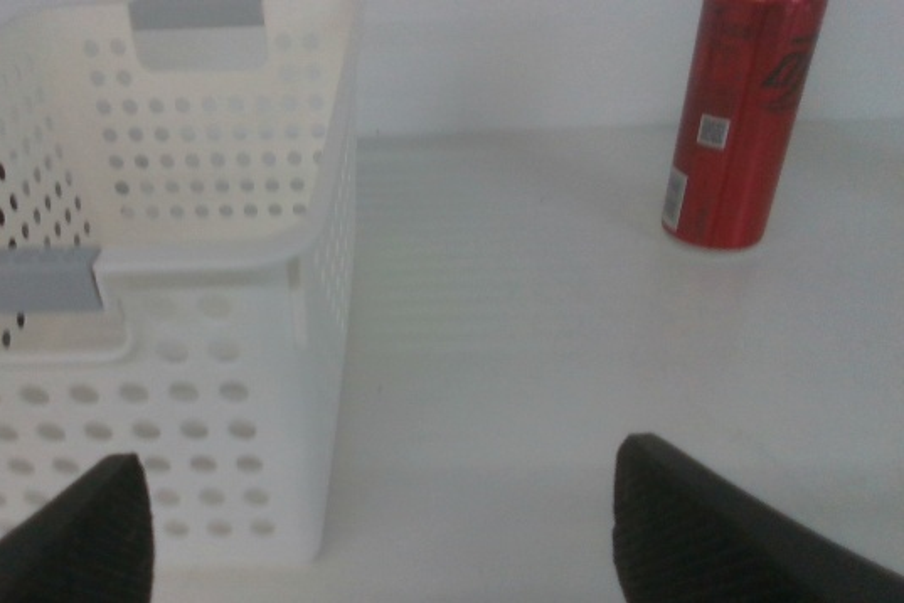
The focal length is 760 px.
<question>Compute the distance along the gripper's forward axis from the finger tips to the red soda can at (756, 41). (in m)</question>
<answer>~0.285 metres</answer>
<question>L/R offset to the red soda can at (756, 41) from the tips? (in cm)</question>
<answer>18.3 centimetres to the right</answer>
